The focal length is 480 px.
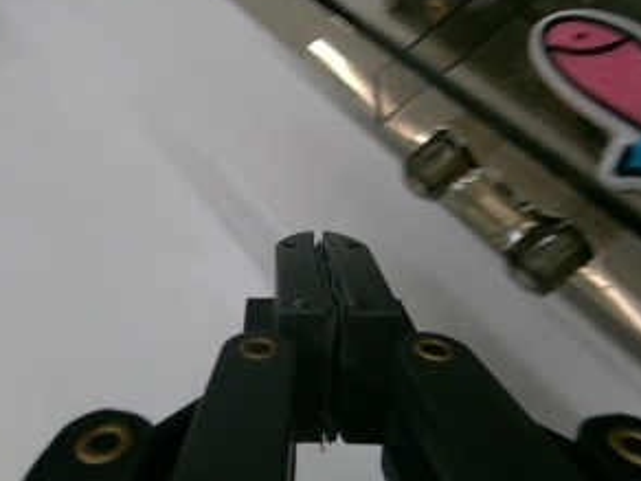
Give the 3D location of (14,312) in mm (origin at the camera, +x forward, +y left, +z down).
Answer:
(181, 125, 30)

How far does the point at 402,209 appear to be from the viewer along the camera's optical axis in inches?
7.15

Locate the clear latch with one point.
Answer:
[490,209]

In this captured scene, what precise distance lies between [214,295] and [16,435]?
0.09m

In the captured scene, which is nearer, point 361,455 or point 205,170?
point 361,455

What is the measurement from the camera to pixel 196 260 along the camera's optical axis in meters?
0.18

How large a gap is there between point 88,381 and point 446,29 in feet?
0.65

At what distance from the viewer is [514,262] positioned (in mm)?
85

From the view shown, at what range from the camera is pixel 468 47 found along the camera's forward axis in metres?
0.20

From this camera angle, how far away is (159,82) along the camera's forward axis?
8.79 inches

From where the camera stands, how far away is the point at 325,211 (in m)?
0.18

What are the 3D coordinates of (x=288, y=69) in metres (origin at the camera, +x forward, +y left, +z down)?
(0.216, 0.015, -0.078)

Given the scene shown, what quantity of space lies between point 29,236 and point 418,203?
16.4 centimetres

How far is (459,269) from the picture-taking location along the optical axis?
0.558ft

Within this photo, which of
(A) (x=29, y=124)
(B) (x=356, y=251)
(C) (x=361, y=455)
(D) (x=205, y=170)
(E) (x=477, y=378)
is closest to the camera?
(E) (x=477, y=378)

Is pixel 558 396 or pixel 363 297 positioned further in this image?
pixel 558 396

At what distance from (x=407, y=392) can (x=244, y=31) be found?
210 millimetres

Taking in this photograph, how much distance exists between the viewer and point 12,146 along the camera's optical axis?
21.8cm
